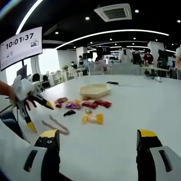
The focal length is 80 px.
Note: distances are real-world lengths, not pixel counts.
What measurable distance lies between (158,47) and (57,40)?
253.80 inches

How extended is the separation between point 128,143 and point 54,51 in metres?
6.163

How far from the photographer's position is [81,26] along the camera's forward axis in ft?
9.699

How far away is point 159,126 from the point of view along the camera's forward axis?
165mm

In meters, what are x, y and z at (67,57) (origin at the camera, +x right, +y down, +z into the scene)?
(-1.833, -2.559, 5.736)

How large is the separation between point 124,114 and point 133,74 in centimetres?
100.4

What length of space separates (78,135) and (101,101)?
207mm

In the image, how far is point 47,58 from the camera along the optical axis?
14.785ft

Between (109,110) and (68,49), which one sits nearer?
(109,110)

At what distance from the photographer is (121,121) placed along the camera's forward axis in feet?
0.796

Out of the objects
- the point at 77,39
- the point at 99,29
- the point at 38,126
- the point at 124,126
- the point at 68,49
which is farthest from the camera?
the point at 68,49

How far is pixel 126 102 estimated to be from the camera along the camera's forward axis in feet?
1.163

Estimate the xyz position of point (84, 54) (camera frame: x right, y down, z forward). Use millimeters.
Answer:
(-355, -2004, 4072)

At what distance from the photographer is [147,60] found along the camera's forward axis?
297.9cm

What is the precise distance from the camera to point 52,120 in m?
0.296

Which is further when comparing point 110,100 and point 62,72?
point 62,72

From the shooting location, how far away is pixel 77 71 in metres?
3.835

